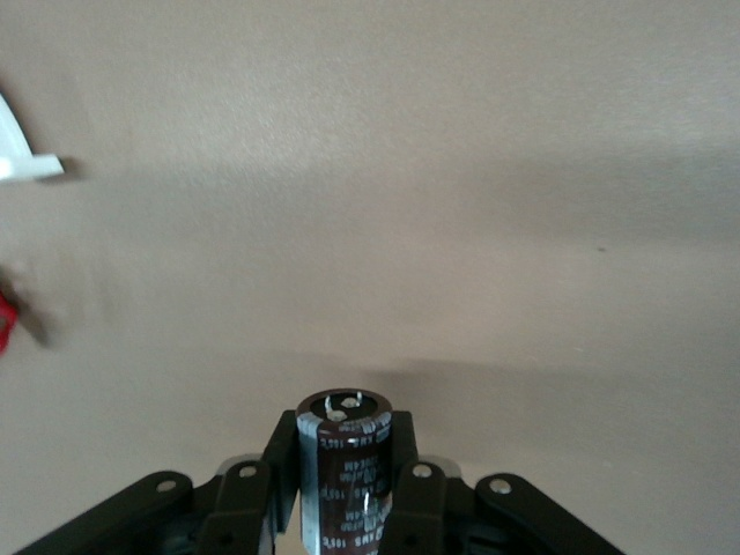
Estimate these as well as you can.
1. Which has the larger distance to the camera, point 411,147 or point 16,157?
point 16,157
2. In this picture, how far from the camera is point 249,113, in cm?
approx. 17.7 cm
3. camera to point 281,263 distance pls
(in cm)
approx. 19.0 cm
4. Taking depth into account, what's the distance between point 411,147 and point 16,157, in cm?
approx. 17.2 cm
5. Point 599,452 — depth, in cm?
approx. 18.3 cm
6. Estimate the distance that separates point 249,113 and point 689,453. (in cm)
approx. 22.0 cm
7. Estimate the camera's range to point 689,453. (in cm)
approx. 17.6 cm
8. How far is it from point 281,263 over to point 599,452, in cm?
approx. 15.4 cm
